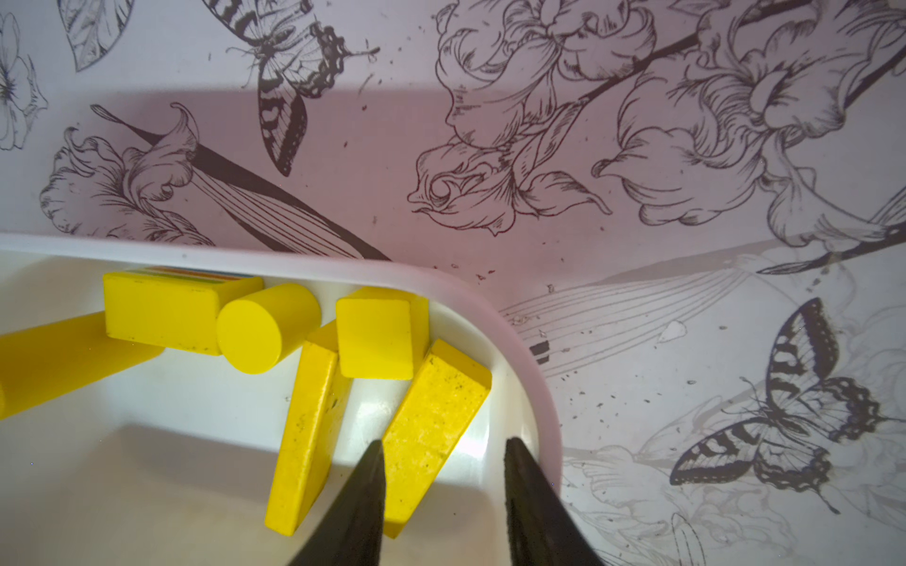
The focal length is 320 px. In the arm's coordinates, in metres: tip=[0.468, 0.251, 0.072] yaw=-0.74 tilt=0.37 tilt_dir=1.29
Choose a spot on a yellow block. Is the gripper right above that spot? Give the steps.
Yellow block: pixel (451, 384)
Going straight down, the gripper lands at: (462, 394)
Gap right in the picture: about -0.005 m
Gap up in the picture: about 0.004 m
Picture right, in the arm's axes = (cos(yaw), sin(yaw)) = (cos(-0.74), sin(-0.74)) = (0.738, -0.674)
Picture up, in the arm's axes = (-sin(yaw), cos(yaw)) = (0.674, 0.738)
Move = gap right * picture right + gap up * picture up = -0.005 * (0.738, -0.674) + 0.004 * (0.674, 0.738) = (-0.001, 0.006) m
Goal = tip + move = (0.468, 0.251) + (-0.001, 0.006) = (0.467, 0.257) m
Distance to move = sqrt((-0.001)^2 + 0.006^2) = 0.006 m
Lined up (within 0.02 m)? 0.006 < 0.02, so yes
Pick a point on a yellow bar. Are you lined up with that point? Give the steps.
Yellow bar: pixel (322, 386)
Going straight down, the gripper lands at: (462, 394)
Gap right in the picture: about -0.056 m
Gap up in the picture: about 0.004 m
Picture right, in the arm's axes = (cos(yaw), sin(yaw)) = (cos(-0.74), sin(-0.74)) = (0.738, -0.674)
Picture up, in the arm's axes = (-sin(yaw), cos(yaw)) = (0.674, 0.738)
Move = gap right * picture right + gap up * picture up = -0.056 * (0.738, -0.674) + 0.004 * (0.674, 0.738) = (-0.039, 0.041) m
Goal = tip + move = (0.468, 0.251) + (-0.039, 0.041) = (0.429, 0.292) m
Distance to move = sqrt((-0.039)^2 + 0.041^2) = 0.057 m
Lined up (within 0.02 m)? 0.057 >= 0.02, so no
